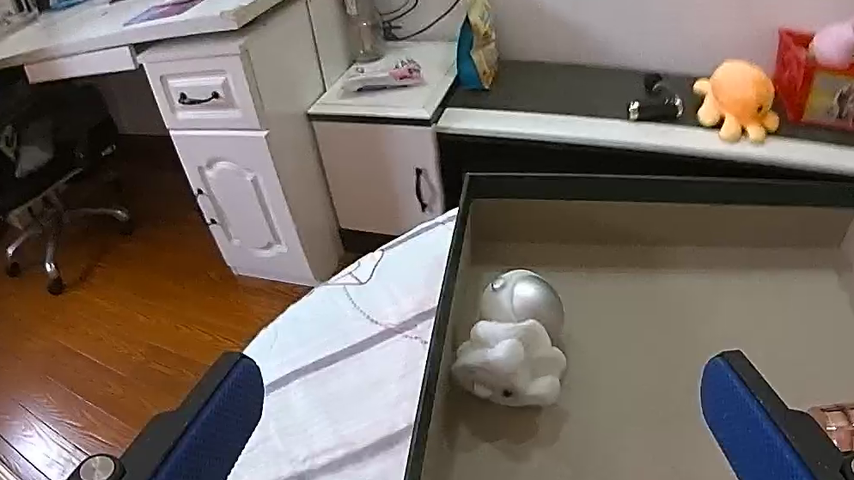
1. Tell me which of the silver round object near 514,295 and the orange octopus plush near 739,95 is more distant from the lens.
the orange octopus plush
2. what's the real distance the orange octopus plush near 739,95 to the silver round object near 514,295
940mm
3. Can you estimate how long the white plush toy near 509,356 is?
65mm
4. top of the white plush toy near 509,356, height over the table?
52mm
